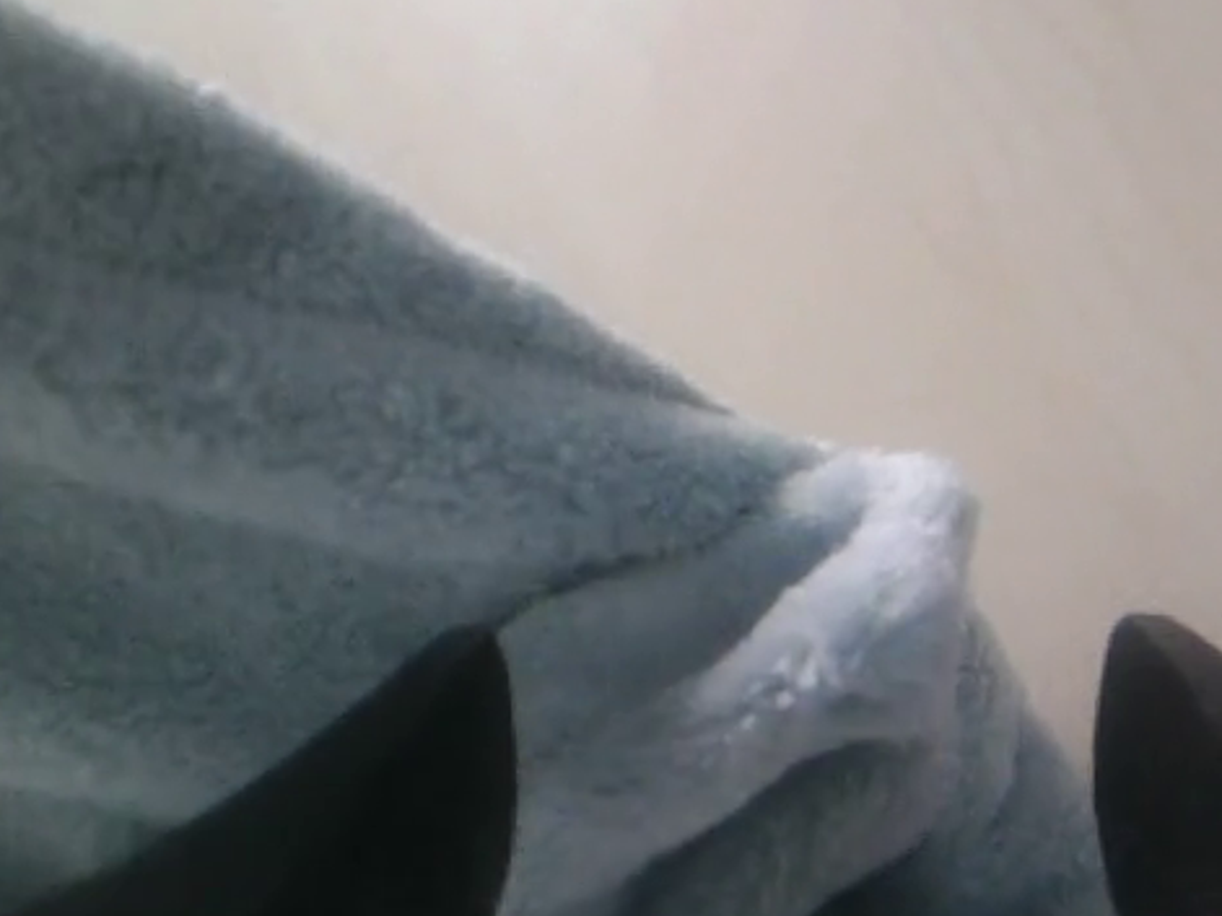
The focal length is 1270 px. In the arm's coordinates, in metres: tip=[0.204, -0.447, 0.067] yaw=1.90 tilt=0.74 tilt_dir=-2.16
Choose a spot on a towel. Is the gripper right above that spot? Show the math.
Towel: pixel (291, 439)
Going straight down, the gripper lands at: (995, 759)
Gap right in the image ≈ -0.042 m
Gap up in the image ≈ 0.031 m
Image right, in the arm's axes = (cos(yaw), sin(yaw)) = (cos(1.90), sin(1.90)) = (-0.323, 0.946)
Image up, in the arm's axes = (-sin(yaw), cos(yaw)) = (-0.946, -0.323)
Move = gap right × image right + gap up × image up = -0.042 × (-0.323, 0.946) + 0.031 × (-0.946, -0.323) = (-0.016, -0.050) m
Goal = tip + move = (0.204, -0.447) + (-0.016, -0.050) = (0.188, -0.497) m
Length of the move = √((-0.016)² + (-0.050)²) = 0.052 m
Lined up (within 0.02 m)? 0.052 ≥ 0.02, so no
